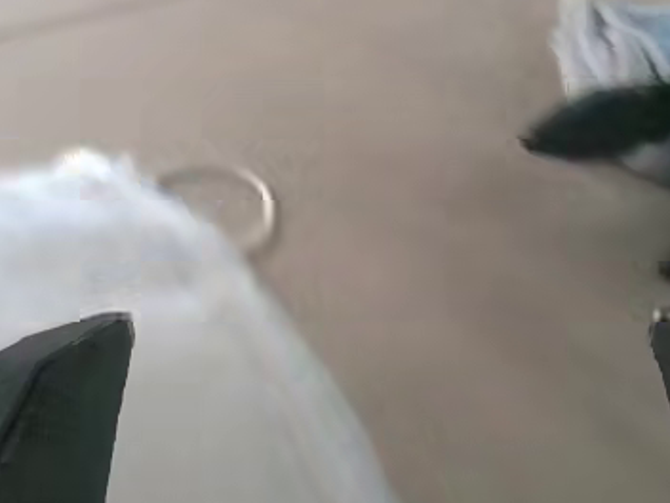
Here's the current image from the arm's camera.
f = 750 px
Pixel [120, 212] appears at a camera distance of 23.3 cm.
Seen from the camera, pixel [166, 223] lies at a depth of 23.3 cm.
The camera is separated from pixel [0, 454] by 6.3 cm.
